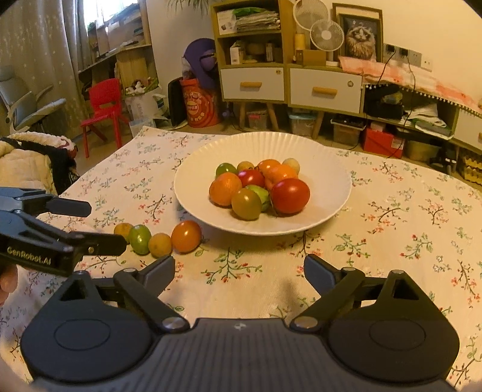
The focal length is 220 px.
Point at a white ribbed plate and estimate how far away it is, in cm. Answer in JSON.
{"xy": [328, 181], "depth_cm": 25.2}
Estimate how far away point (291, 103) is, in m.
1.049
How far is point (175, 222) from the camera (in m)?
0.266
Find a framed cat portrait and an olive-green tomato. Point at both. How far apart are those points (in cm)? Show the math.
Framed cat portrait: at (364, 32), depth ≈ 79.1 cm
Olive-green tomato: at (245, 202), depth ≈ 21.1 cm
Offset in the image plane ≈ 114.8 cm
Depth offset = 79.1 - 21.1 = 58.0 cm
Total distance = √(offset in the image plane² + depth offset²) = √(114.8² + 58.0²) = 128.6 cm
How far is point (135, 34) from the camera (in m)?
1.361
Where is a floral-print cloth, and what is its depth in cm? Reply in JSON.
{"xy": [407, 216], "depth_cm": 22.1}
